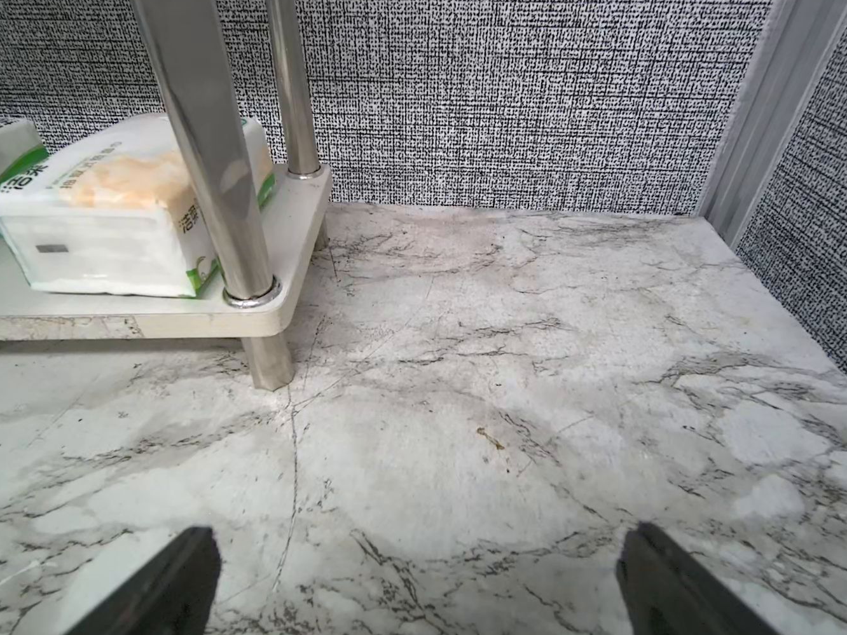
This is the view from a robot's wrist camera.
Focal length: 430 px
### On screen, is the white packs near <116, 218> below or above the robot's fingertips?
In the image, the white packs near <116, 218> is above the robot's fingertips.

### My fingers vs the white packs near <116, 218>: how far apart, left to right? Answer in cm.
From here, 14.5 cm left.

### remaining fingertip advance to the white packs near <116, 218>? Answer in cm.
About 13.5 cm, forward only.

